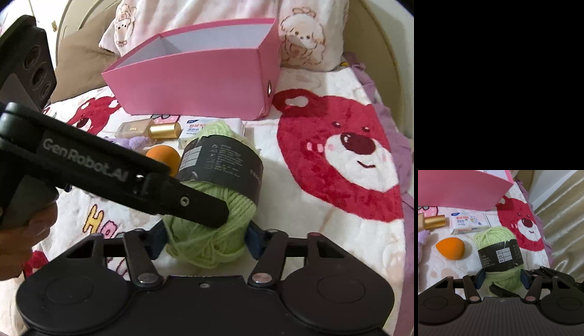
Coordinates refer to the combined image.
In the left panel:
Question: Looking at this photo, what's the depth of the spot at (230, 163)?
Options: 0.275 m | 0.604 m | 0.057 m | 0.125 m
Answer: 0.125 m

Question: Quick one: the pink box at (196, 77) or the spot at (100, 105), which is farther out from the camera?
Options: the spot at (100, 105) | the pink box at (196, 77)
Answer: the spot at (100, 105)

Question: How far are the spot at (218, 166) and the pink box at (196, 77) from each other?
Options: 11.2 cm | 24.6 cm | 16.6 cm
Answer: 16.6 cm

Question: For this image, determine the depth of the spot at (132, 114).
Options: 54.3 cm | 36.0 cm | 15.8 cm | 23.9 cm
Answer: 36.0 cm

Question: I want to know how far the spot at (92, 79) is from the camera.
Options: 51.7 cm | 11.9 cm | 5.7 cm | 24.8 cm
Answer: 51.7 cm

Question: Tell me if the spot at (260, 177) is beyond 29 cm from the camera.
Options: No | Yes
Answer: No

